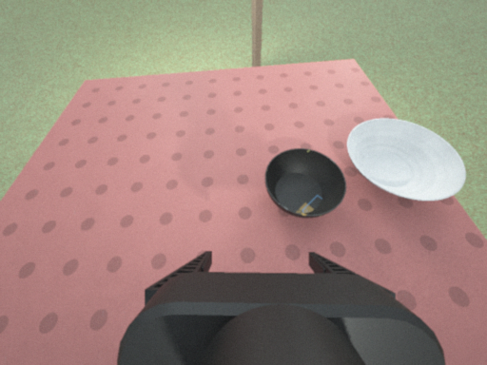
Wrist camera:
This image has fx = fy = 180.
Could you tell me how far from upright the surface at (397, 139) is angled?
49 degrees

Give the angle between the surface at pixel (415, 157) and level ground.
39 degrees

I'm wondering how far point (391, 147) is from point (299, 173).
0.150 m

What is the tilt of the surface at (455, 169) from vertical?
37 degrees

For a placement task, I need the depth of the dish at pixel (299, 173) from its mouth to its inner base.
0.035 m

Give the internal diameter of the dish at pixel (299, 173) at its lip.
0.095 m

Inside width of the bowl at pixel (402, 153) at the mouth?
0.133 m

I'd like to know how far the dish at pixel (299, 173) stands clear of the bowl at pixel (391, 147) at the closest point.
0.021 m

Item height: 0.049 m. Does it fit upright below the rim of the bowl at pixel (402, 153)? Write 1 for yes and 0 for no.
0

